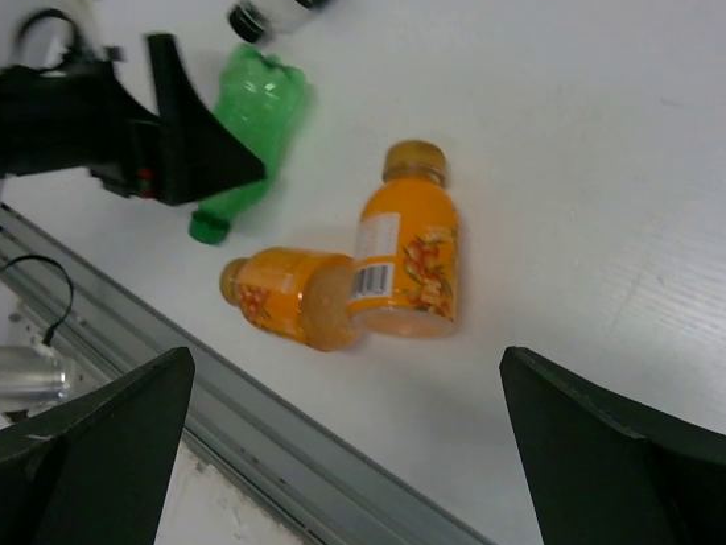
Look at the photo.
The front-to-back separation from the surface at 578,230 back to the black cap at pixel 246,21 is 11.9cm.
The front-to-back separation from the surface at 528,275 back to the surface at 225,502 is 8.5cm.
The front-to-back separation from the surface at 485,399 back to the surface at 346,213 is 6.8cm.
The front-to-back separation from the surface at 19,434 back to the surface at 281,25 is 33.8cm.
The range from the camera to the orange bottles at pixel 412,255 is 28.3cm.
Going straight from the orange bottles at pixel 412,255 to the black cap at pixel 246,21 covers 26.9cm.
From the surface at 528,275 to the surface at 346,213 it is 14.0cm.
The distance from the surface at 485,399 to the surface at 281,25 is 33.1cm.
